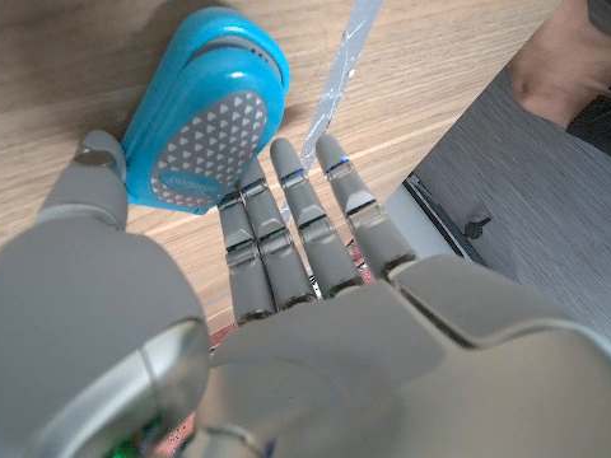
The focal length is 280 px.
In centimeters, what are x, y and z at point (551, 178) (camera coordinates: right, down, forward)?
(95.2, -17.9, 129.2)

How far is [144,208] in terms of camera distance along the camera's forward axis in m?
0.167

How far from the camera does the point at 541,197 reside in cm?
134.8

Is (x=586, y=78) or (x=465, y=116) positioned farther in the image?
(x=465, y=116)

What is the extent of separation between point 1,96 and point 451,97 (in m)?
0.324

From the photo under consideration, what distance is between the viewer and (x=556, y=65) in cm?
72.7

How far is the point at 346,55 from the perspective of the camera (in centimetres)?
16.6

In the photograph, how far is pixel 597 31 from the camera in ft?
2.286

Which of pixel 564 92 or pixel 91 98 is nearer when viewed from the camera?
pixel 91 98

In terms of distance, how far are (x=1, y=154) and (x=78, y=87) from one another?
41 mm

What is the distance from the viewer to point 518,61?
78.2cm

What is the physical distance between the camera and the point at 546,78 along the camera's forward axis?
75.1cm

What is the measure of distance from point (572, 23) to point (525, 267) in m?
1.115

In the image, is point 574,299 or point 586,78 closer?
point 586,78

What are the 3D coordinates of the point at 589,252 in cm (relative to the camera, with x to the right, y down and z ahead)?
(109.6, 8.9, 130.3)

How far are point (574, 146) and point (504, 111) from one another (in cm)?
26.0

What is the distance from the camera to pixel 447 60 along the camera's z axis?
0.771 ft
